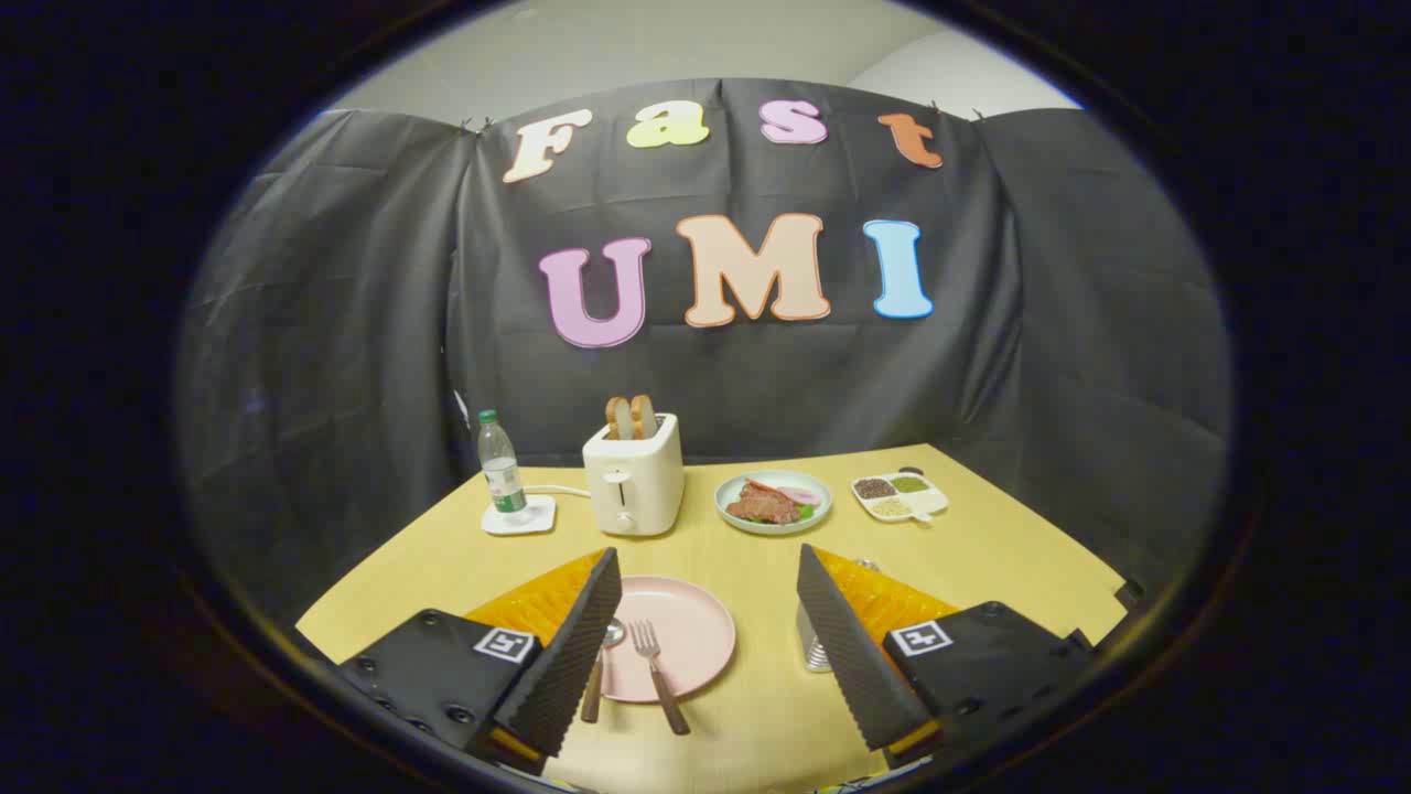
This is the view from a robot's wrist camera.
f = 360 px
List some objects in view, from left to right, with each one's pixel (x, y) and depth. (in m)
1. plastic water bottle: [495, 450], 0.510 m
2. colorful letter: [562, 269], 0.803 m
3. bread slice: [617, 410], 0.576 m
4. white toaster: [635, 487], 0.497 m
5. fork: [643, 635], 0.318 m
6. bread slice: [644, 421], 0.579 m
7. pink plate: [696, 634], 0.320 m
8. plate of meat: [758, 502], 0.564 m
9. colorful letter: [786, 256], 0.794 m
10. colorful letter: [902, 297], 0.800 m
11. white divided sauce dish: [932, 500], 0.536 m

